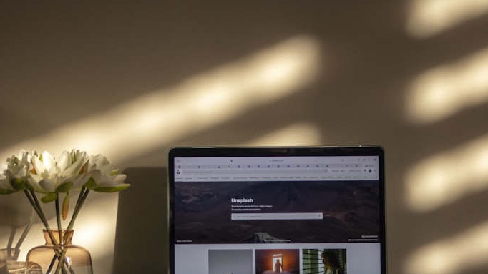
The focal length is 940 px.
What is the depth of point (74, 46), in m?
1.387
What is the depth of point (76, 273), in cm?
130.4
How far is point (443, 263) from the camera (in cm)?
140.3
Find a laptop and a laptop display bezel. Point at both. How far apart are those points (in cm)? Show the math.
Laptop: pixel (277, 236), depth ≈ 131.0 cm
Laptop display bezel: pixel (283, 154), depth ≈ 131.9 cm
Offset across the image ≈ 11.5 cm
Depth offset = 131.9 − 131.0 = 0.9 cm
Distance = √(offset across the image² + depth offset²) = √(11.5² + 0.9²) = 11.5 cm
